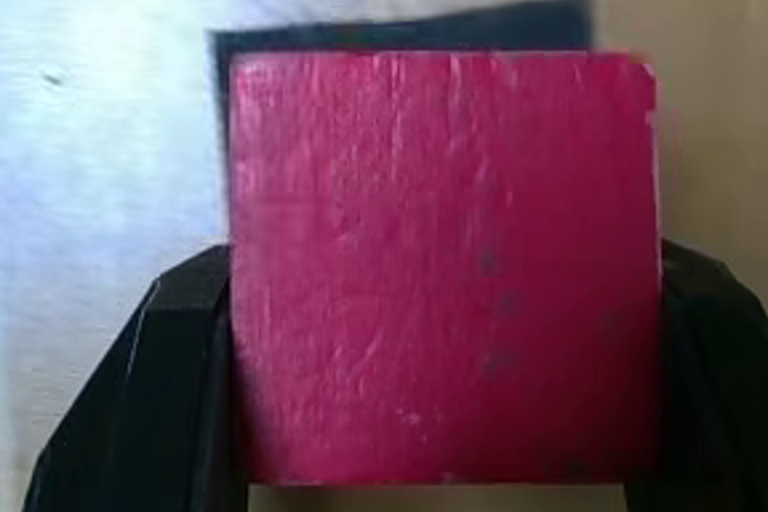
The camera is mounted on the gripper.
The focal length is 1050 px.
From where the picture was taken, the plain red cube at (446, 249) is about 10.2 cm away.
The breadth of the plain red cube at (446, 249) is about 4.2 cm.
